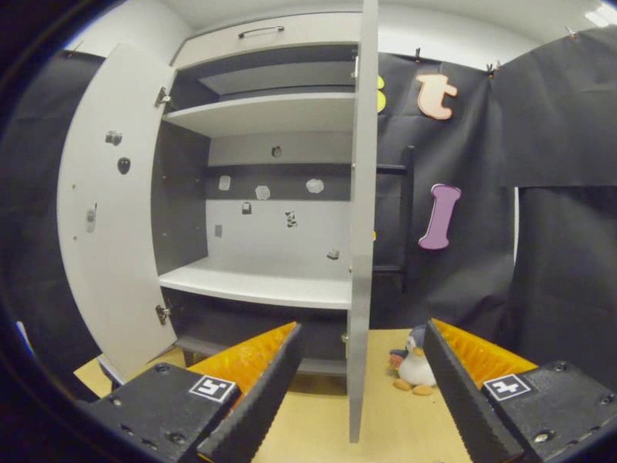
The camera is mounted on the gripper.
Tell me the distance between the camera and pixel x=433, y=108. Reply in plain English.
=> It's roughly 86.8 centimetres from the lens.
At what distance from the camera does pixel x=501, y=272 appear? Reply in plain English.
=> 86.1 centimetres or so.
Check which of pixel x=192, y=153 and pixel x=398, y=53 is farther from the camera. Reply in plain English.
=> I'd go with pixel x=398, y=53.
Report the point-to-point distance between pixel x=433, y=108 and pixel x=318, y=198. Reply in plain English.
=> It's about 73.3 centimetres.
